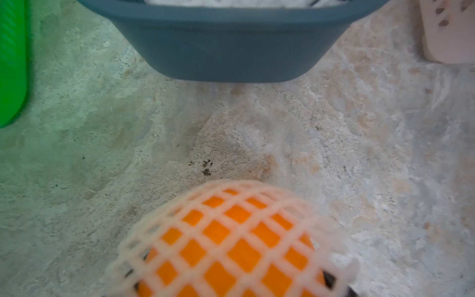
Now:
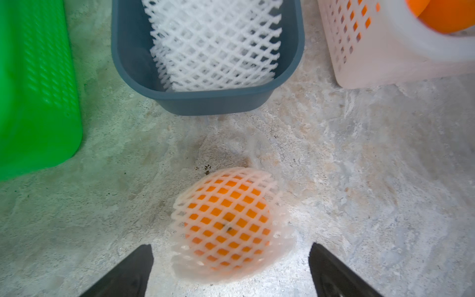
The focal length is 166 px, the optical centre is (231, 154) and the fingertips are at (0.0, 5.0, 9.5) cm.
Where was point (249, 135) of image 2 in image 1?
[277, 121]
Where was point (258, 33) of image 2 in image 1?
out of view
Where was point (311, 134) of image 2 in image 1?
[375, 130]
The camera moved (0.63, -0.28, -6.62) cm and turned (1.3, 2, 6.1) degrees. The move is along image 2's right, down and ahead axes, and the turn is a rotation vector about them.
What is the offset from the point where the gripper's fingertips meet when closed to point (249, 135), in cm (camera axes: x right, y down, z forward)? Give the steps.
Same point in image 1: (277, 121)
Lens distortion: small
With the camera's turn undone = (277, 121) rotated by (-1.3, -2, -6.1) degrees = (267, 121)
Parallax in x = 267 − 249 = 18 px
Pixels from centre = 267 − 231 = 36 px
Depth = (focal length × move right − pixels from centre × move ahead) ÷ parallax = (166 × 0.63 − 36 × (-6.62)) ÷ 18 = (104.58 − (-238.32)) ÷ 18 = 342.9 ÷ 18 = 19.0 cm
Right of the camera = (x − centre x) × depth ÷ focal length = (249 − 231) × 19.0 ÷ 166 = 2.1 cm
Down from the camera = (y − centre y) × depth ÷ focal length = (135 − 154) × 19.0 ÷ 166 = -2.2 cm
From the fingertips = (right, down, depth) − fingertips = (2.1, -2.2, 19.0) − (0.0, 5.0, 9.5) = (2.1, -7.2, 9.5) cm
Is that point where the fingertips would close? no
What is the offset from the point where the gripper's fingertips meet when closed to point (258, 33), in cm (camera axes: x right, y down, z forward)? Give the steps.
Same point in image 1: out of view, so can't triangulate
Estimated depth ≈ 14.0 cm
Right of the camera ≈ 2.2 cm
Down from the camera ≈ -9.6 cm
From the fingertips = (right, down, depth) − fingertips = (2.2, -9.6, 14.0) − (0.0, 5.0, 9.5) = (2.2, -14.6, 4.5) cm
Is that point where the fingertips would close? no
